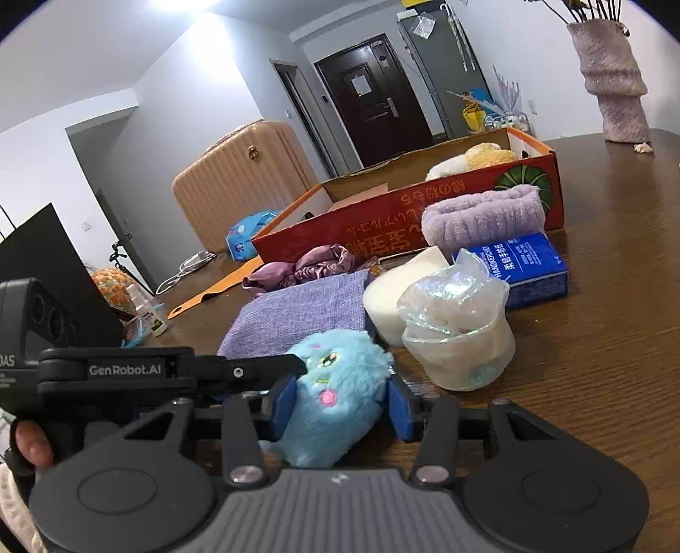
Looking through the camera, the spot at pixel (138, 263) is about 149.8 inches away.
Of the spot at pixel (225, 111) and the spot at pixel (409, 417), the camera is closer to the spot at pixel (409, 417).
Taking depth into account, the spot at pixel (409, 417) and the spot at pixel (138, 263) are 187.1 inches apart.
